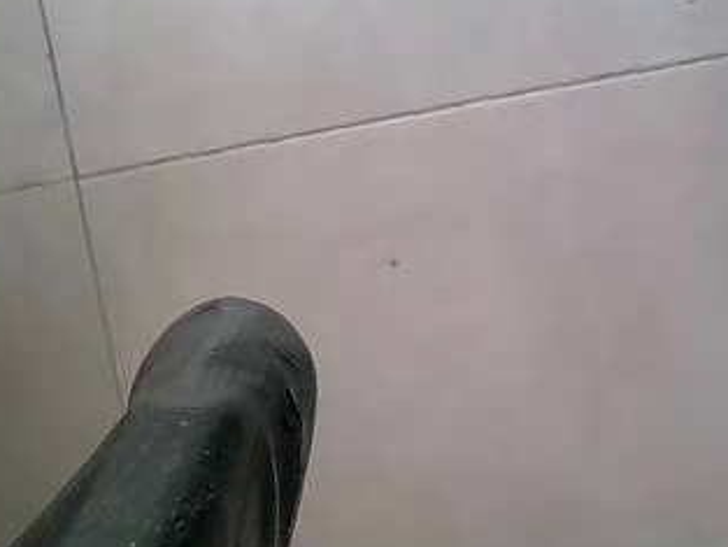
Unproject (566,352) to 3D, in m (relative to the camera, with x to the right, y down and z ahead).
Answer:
(0.145, 0.057, 0.670)

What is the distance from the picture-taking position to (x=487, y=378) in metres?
0.685

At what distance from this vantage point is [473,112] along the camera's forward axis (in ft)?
2.197

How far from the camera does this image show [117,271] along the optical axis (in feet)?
2.468

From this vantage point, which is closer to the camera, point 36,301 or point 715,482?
point 715,482

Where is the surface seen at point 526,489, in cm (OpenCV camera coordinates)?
(12.0, 15.9, 68.6)

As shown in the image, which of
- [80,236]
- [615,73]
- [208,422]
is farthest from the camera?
[80,236]

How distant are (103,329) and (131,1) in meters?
0.245

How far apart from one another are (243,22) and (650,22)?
288 millimetres

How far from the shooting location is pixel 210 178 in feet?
2.373

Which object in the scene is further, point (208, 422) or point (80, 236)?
point (80, 236)

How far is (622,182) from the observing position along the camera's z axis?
0.648 m

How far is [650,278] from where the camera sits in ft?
2.134

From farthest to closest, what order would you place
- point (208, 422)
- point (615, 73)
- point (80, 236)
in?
point (80, 236)
point (615, 73)
point (208, 422)

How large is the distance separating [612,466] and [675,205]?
0.634ft

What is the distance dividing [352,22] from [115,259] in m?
0.254

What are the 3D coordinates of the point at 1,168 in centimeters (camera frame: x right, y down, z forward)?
(-27.3, -7.9, 77.0)

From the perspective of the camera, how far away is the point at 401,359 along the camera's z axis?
0.701 m

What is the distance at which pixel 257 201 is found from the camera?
71.6 centimetres

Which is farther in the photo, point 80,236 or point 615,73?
point 80,236

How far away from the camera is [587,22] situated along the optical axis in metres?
0.642

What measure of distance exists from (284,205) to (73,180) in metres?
0.167

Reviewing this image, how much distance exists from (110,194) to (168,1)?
0.148 meters
